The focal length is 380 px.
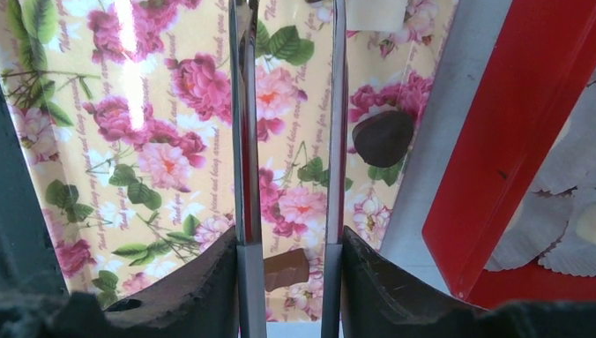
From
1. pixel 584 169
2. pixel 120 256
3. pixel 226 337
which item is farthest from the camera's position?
pixel 120 256

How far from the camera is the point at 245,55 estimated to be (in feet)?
0.394

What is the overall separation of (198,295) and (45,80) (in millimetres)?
176

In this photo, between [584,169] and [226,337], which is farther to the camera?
[584,169]

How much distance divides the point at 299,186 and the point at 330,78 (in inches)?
2.81

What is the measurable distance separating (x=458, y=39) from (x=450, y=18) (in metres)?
0.027

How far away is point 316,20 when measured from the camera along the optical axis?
0.191 meters

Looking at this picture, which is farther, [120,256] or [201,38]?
[120,256]

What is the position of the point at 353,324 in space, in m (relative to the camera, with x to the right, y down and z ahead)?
(0.015, 0.042, 0.101)

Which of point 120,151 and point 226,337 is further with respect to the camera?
point 120,151

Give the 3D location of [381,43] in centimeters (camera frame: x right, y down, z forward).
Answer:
(4.3, -6.5, 20.1)

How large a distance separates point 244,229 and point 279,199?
0.124m

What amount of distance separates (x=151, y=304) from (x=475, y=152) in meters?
0.200

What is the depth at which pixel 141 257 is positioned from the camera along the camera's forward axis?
0.869 ft

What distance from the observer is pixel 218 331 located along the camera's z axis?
9.1 cm

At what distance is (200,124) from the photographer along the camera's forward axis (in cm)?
21.4

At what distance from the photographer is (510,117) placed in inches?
7.56

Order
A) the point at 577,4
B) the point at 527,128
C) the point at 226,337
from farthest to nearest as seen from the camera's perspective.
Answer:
the point at 527,128 > the point at 577,4 > the point at 226,337

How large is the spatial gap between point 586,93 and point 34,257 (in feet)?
1.179

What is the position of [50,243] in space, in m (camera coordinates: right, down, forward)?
(-0.170, 0.051, 0.253)

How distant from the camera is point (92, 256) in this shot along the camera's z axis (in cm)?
26.2

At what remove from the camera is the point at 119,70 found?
19.5 centimetres

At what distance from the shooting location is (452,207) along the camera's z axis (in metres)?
0.239
